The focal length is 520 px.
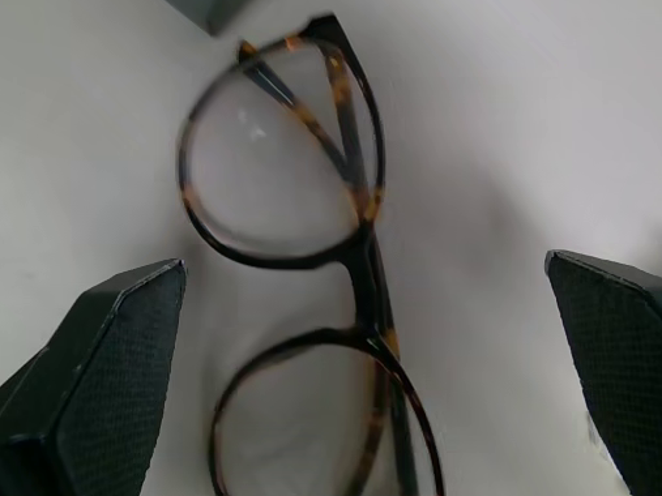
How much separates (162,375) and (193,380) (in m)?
0.03

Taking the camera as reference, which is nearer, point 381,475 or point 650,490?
point 650,490

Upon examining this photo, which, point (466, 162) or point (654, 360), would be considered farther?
point (466, 162)

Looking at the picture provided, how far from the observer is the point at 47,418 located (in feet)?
0.18

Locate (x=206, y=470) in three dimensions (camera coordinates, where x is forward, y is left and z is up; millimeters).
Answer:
(111, 26, -48)

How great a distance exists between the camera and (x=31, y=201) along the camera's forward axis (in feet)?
0.36

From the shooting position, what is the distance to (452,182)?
0.14 meters

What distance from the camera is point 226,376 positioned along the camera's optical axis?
0.12 m

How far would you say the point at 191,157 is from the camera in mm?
121

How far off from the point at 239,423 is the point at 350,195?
0.198 ft

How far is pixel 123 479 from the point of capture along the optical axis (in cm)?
6.9

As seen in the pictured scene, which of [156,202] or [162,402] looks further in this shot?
[156,202]

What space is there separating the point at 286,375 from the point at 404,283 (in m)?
0.04

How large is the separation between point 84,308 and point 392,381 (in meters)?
0.08

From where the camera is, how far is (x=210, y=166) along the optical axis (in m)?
0.12

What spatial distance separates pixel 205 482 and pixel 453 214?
88 mm

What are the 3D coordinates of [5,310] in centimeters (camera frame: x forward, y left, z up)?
(10.5, 6.7, -1.3)

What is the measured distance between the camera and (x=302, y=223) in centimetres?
12.7

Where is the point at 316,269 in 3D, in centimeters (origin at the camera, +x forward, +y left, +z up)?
(12.6, 0.3, -0.5)

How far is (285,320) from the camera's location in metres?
0.12
